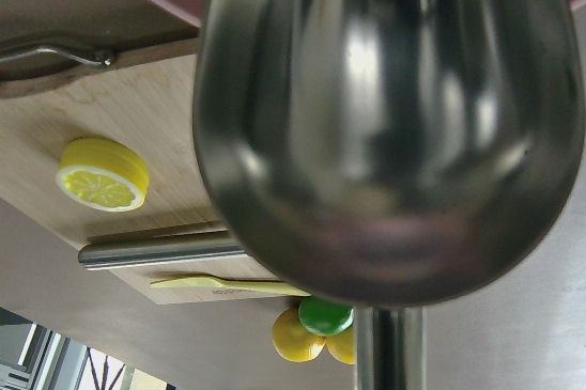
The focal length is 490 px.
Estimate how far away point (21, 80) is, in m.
0.312
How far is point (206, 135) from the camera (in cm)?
10.2
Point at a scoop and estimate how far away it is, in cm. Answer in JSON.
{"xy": [390, 105], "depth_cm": 8.5}
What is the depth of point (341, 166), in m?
0.088
